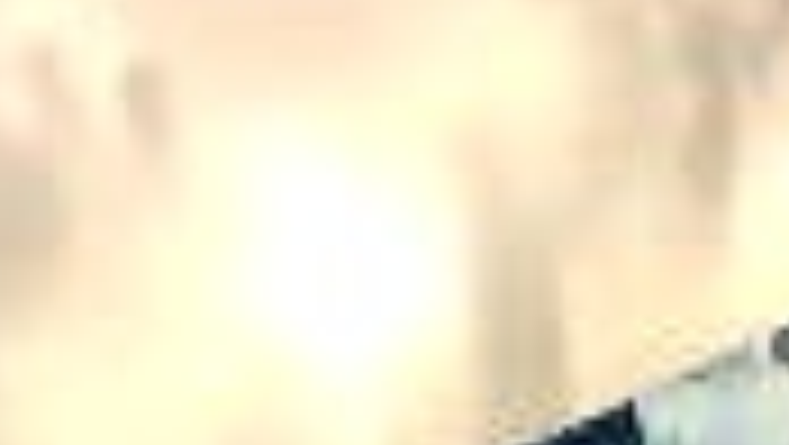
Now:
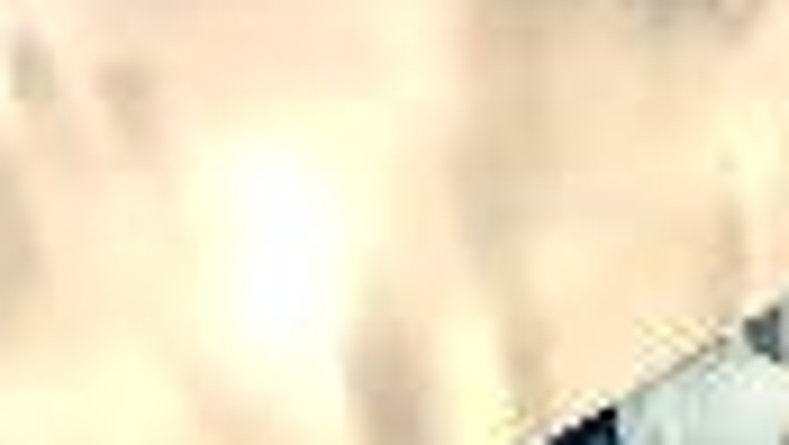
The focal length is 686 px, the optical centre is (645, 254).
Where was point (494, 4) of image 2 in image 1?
[546, 0]
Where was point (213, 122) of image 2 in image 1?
[265, 90]
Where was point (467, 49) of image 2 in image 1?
[517, 42]
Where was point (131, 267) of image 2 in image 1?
[173, 224]
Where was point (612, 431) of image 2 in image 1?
[629, 425]
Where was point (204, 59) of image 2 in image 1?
[261, 28]
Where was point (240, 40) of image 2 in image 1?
[298, 14]
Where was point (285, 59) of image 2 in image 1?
[341, 35]
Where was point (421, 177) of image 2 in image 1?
[464, 162]
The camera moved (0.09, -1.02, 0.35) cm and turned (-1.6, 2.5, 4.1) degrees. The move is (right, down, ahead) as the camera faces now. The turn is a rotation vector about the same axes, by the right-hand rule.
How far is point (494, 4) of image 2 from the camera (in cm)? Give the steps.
Same point in image 1: (546, 0)
Lens distortion: too large to triangulate
Estimated depth ~ 33.2 cm
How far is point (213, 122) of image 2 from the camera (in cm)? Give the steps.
Same point in image 1: (265, 90)
Lens distortion: too large to triangulate
Estimated depth ~ 24.9 cm
